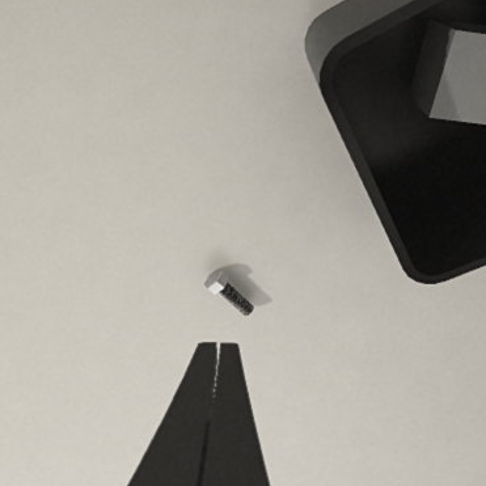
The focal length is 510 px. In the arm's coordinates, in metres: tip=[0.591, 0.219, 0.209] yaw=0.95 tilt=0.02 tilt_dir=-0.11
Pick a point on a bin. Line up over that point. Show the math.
Bin: at (478, 169)
Spot straight below the gripper: (237, 153)
Gap right in the picture ≈ 0.121 m
Gap up in the picture ≈ -0.006 m
Picture right, in the arm's axes = (cos(yaw), sin(yaw)) = (cos(0.95), sin(0.95)) = (0.582, 0.813)
Picture up, in the arm's axes = (-sin(yaw), cos(yaw)) = (-0.813, 0.582)
Move = gap right × picture right + gap up × picture up = 0.121 × (0.582, 0.813) + (-0.006) × (-0.813, 0.582) = (0.075, 0.095) m
New position = tip + move = (0.591, 0.219) + (0.075, 0.095) = (0.666, 0.314) m
Distance to move = √(0.075² + 0.095²) = 0.121 m
Lined up before the move (within 0.02 m)? 0.121 ≥ 0.02, so no
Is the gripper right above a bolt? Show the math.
Bolt: at (228, 291)
Spot straight below the gripper: (237, 153)
Gap right in the picture ≈ -0.005 m
Gap up in the picture ≈ -0.079 m
Picture right, in the arm's axes = (cos(yaw), sin(yaw)) = (cos(0.95), sin(0.95)) = (0.582, 0.813)
Picture up, in the arm's axes = (-sin(yaw), cos(yaw)) = (-0.813, 0.582)
Move = gap right × picture right + gap up × picture up = -0.005 × (0.582, 0.813) + (-0.079) × (-0.813, 0.582) = (0.061, -0.050) m
New position = tip + move = (0.591, 0.219) + (0.061, -0.050) = (0.652, 0.169) m
Distance to move = √(0.061² + (-0.050)²) = 0.079 m
Lined up (within 0.02 m)? 0.079 ≥ 0.02, so no
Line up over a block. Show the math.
Block: at (472, 72)
Spot straight below the gripper: (237, 153)
Gap right in the picture ≈ 0.093 m
Gap up in the picture ≈ 0.049 m
Picture right, in the arm's axes = (cos(yaw), sin(yaw)) = (cos(0.95), sin(0.95)) = (0.582, 0.813)
Picture up, in the arm's axes = (-sin(yaw), cos(yaw)) = (-0.813, 0.582)
Move = gap right × picture right + gap up × picture up = 0.093 × (0.582, 0.813) + 0.049 × (-0.813, 0.582) = (0.014, 0.104) m
New position = tip + move = (0.591, 0.219) + (0.014, 0.104) = (0.605, 0.323) m
Distance to move = √(0.014² + 0.104²) = 0.105 m
Lined up before the move (within 0.02 m)? 0.105 ≥ 0.02, so no
